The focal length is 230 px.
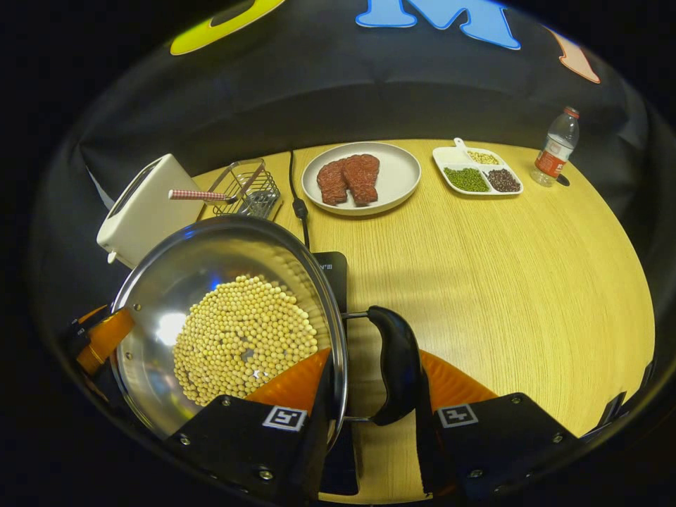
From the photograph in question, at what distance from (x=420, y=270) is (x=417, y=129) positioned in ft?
1.344

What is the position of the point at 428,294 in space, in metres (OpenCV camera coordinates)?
(0.122, 0.064, 0.283)

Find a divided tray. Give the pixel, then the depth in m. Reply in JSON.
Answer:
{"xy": [478, 172], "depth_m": 0.375}

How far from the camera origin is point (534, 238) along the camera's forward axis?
0.291m

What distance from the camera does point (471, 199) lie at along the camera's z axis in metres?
0.360

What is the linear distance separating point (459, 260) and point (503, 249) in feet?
0.293

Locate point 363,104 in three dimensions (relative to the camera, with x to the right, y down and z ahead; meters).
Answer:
(0.043, -0.378, 0.398)

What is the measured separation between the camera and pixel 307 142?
51.0 cm

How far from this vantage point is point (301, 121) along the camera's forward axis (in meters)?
0.444

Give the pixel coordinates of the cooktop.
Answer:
(334, 271)

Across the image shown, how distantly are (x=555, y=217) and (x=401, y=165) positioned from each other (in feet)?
1.208

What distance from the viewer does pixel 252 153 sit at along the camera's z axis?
1.725 ft

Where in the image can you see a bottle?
(556, 147)

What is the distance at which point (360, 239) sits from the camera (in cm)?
35.3

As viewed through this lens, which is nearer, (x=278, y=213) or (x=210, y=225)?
(x=210, y=225)

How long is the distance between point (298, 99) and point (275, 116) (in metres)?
0.073

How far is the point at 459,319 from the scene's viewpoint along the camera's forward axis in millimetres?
254

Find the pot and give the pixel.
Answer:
[232,331]

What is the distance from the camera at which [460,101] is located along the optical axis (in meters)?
0.344

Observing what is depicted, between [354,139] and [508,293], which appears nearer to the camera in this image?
[508,293]

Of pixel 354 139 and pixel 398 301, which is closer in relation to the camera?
pixel 398 301

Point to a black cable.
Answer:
(298, 203)
